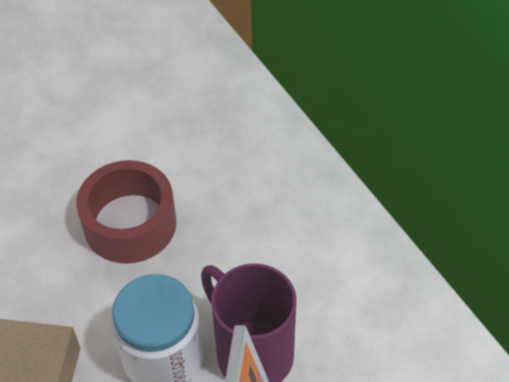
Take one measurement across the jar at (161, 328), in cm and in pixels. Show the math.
Real size ≈ 7.6 cm
Edges: (113, 335), (198, 324)
Size in the image = sqrt((198 - 113)^2 + (335 - 324)^2) = 86 px
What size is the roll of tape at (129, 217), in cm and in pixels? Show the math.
Real size ≈ 11.0 cm
Edges: (115, 161), (140, 261)
Size in the image = sqrt((140 - 115)^2 + (261 - 161)^2) = 103 px
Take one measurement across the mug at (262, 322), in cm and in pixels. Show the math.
Real size ≈ 7.2 cm
Edges: (213, 322), (295, 322)
Size in the image = 295 - 213 = 82 px
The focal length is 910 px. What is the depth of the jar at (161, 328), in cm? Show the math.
Distance = focal length * real size / size in the image = 910 * 7.6 / 86 = 80.4 cm
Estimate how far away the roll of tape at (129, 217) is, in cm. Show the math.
Distance = focal length * real size / size in the image = 910 * 11.0 / 103 = 97.2 cm
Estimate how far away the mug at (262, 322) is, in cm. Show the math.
Distance = focal length * real size / size in the image = 910 * 7.2 / 82 = 79.9 cm
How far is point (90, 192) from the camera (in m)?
0.951
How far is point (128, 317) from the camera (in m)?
0.805
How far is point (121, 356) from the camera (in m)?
0.839
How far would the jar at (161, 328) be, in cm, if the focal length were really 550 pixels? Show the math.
Distance = focal length * real size / size in the image = 550 * 7.6 / 86 = 48.6 cm
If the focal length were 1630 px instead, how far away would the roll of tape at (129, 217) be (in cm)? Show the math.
Distance = focal length * real size / size in the image = 1630 * 11.0 / 103 = 174.1 cm
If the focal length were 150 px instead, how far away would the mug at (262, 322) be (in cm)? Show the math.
Distance = focal length * real size / size in the image = 150 * 7.2 / 82 = 13.2 cm
